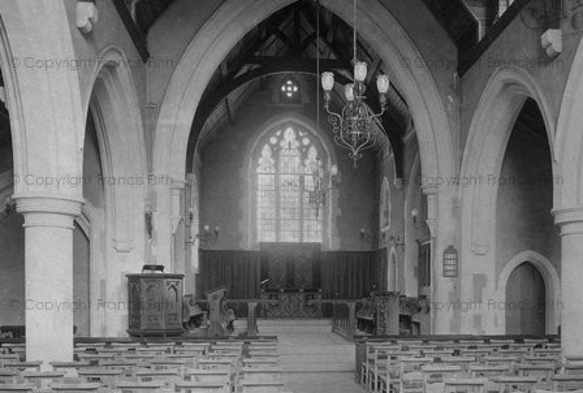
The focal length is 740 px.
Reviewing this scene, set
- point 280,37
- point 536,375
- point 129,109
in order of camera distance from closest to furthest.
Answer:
point 536,375 → point 129,109 → point 280,37

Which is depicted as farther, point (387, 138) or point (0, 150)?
point (387, 138)

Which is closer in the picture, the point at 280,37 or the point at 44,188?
the point at 44,188

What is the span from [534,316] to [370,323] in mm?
4611

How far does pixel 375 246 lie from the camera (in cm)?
2622

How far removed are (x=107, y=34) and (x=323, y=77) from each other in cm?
394

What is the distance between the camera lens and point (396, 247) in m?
22.5

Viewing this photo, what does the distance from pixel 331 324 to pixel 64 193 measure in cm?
1349

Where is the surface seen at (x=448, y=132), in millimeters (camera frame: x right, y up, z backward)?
(3303, 1356, -15589)

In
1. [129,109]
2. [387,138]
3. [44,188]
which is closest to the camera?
[44,188]

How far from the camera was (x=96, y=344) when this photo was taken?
10.6m

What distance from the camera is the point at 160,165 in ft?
49.5

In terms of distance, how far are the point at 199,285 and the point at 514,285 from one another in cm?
1217

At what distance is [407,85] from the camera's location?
15.8 m

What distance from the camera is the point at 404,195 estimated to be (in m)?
21.6

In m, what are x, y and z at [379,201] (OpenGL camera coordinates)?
(3.06, -0.16, -25.92)

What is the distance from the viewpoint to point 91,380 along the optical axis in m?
7.34

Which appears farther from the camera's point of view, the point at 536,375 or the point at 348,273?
the point at 348,273

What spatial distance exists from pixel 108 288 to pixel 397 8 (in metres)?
8.16

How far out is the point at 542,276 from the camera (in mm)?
16191

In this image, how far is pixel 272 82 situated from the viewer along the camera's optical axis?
26356 millimetres

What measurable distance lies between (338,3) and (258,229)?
12.5 m

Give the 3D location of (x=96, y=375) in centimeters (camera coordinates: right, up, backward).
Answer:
(-182, -168, -707)
